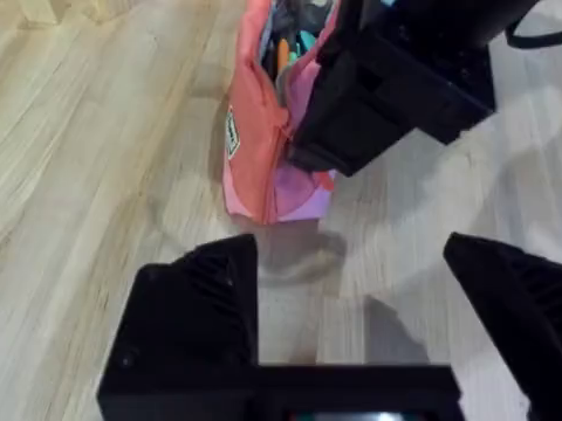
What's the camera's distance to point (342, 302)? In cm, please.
roughly 30.7 cm
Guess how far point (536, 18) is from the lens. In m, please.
roughly 0.517 m
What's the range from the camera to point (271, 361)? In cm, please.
roughly 28.0 cm
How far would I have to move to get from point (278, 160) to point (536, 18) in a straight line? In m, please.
roughly 0.431 m
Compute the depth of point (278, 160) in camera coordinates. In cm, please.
roughly 27.3 cm
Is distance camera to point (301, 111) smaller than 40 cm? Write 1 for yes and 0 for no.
1
